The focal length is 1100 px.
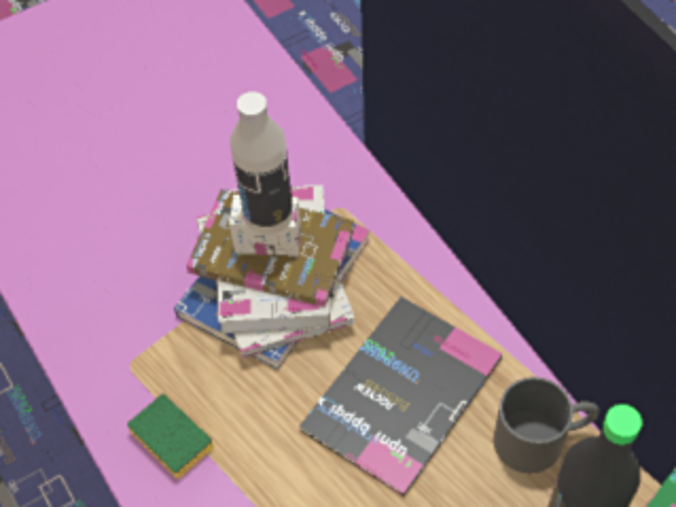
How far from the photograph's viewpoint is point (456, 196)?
214.1 centimetres

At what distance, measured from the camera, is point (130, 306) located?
4.585 feet

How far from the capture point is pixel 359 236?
1417mm

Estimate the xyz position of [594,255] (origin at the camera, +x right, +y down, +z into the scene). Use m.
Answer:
(0.412, 0.003, 1.762)

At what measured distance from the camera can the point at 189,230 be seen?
146.0 centimetres

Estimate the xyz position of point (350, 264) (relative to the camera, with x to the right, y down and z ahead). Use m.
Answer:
(0.016, 0.014, 1.415)

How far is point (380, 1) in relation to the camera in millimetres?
2037

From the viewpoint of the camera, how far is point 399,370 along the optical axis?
1317mm

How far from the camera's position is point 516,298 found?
211.6 centimetres

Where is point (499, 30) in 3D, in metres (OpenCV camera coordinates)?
(0.247, -0.339, 1.704)

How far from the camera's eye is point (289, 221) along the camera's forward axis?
127.7 centimetres

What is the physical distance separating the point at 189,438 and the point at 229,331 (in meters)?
0.139

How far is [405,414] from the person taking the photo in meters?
1.283
